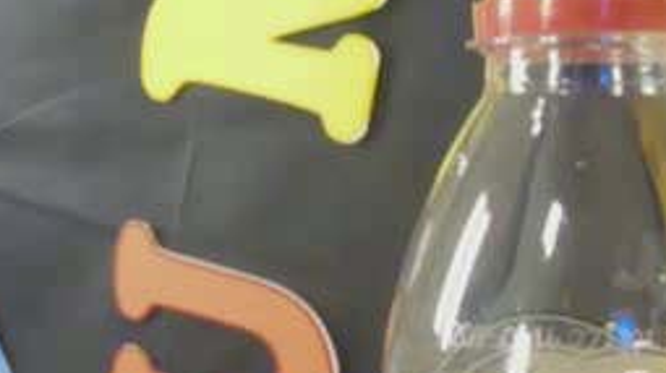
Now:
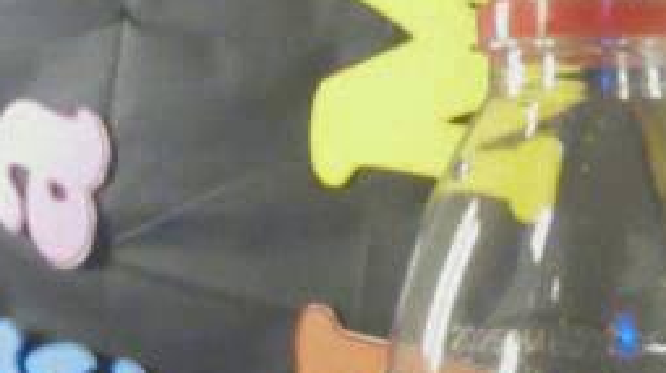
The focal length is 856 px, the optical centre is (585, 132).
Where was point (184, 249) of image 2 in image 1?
[13, 161]
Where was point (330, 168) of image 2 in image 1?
[158, 82]
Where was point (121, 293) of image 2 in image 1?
out of view
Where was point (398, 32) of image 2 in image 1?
out of view
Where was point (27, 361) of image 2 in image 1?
out of view
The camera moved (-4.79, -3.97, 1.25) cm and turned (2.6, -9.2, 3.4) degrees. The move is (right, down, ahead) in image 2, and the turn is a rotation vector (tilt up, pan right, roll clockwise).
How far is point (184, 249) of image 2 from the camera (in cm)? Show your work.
Same point in image 1: (13, 161)
Lens distortion: too large to triangulate
Depth by eye ≈ 93.4 cm
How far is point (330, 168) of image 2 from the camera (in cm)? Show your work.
Same point in image 1: (158, 82)
Lens distortion: too large to triangulate
Depth by eye ≈ 88.5 cm
